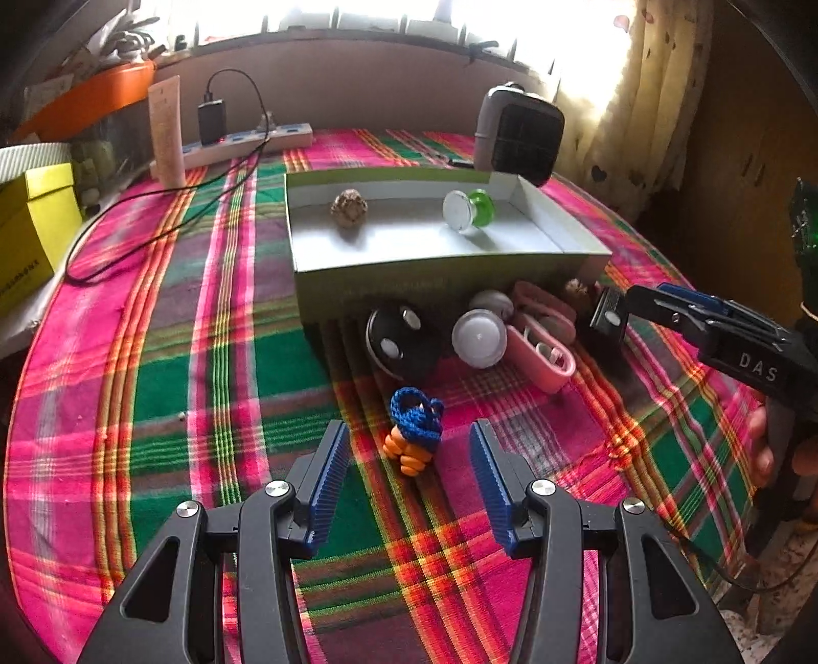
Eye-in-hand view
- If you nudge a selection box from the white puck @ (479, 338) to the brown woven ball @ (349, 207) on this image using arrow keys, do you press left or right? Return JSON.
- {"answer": "left"}
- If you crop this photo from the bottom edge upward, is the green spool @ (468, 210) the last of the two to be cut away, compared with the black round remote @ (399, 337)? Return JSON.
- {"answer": "yes"}
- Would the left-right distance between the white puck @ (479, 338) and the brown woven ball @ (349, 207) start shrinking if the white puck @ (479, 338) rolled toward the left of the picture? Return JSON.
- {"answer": "yes"}
